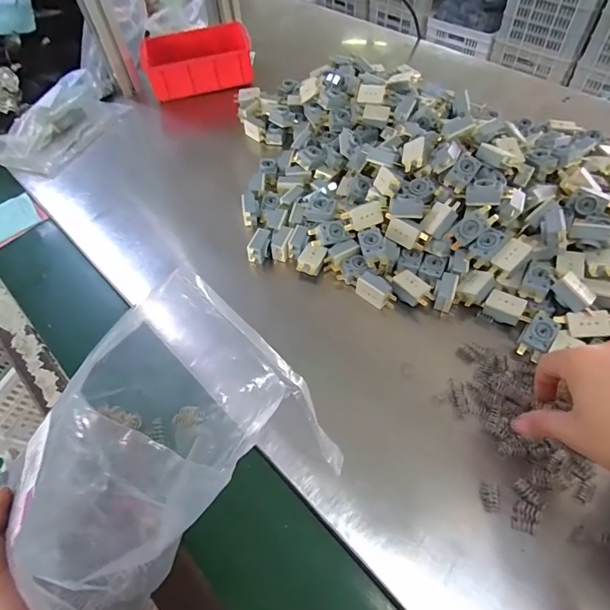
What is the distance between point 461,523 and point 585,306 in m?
0.271

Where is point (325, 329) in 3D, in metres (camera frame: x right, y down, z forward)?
(0.028, 0.034, 0.570)

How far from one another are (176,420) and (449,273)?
33.4 cm

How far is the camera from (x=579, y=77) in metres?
1.820

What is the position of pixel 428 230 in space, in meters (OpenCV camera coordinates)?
(0.146, -0.088, 0.485)

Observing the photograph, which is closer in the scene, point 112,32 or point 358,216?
point 358,216

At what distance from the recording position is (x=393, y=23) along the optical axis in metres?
2.280

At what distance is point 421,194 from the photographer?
504 millimetres

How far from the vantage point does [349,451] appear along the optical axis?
0.561m

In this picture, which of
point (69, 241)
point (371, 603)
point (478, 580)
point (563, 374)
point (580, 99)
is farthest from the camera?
point (580, 99)

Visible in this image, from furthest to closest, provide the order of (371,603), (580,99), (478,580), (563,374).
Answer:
(580,99) > (478,580) > (371,603) > (563,374)

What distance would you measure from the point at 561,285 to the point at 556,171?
18.1cm

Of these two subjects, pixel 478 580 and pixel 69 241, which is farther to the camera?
pixel 69 241

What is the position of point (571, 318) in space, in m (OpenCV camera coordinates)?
(0.280, 0.015, 0.433)

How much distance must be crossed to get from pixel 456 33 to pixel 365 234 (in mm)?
2201

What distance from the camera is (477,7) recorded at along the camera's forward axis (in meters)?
2.029

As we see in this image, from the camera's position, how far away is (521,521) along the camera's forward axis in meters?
0.337

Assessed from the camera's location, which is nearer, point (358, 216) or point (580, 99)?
point (358, 216)

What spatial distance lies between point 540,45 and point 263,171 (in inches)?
76.57

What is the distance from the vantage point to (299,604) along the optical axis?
14.98 inches

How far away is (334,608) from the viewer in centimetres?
37.8

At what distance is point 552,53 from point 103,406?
2.321 metres

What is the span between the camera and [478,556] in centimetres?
44.1
